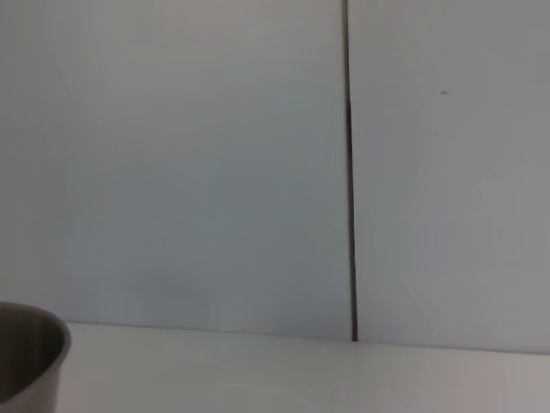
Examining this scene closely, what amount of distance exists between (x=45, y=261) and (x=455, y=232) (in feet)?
1.310

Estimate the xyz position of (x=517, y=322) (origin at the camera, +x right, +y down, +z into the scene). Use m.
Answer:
(0.192, 0.093, 0.425)

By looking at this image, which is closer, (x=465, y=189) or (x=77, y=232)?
(x=465, y=189)

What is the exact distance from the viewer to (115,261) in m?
0.513

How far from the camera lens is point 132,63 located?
47.3 cm

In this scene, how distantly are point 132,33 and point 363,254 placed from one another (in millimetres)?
282

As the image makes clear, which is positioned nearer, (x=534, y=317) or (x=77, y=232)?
(x=534, y=317)

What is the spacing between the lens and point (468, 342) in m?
0.438

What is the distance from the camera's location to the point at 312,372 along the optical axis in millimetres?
406

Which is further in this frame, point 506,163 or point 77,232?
point 77,232

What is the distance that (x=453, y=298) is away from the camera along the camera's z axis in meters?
0.434

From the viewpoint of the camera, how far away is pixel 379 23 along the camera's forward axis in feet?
1.342

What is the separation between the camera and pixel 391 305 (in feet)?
1.470

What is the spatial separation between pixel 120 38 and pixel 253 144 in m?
0.155

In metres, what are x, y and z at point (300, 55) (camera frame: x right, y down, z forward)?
(0.016, -0.125, 0.430)

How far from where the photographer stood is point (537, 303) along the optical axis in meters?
0.419

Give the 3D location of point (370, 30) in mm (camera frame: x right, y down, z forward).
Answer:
(71, -139, 412)

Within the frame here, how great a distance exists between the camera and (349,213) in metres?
0.443

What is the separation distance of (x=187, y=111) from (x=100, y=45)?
0.103 meters

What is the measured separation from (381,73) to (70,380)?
34.0 centimetres

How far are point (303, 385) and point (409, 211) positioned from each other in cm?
16.2
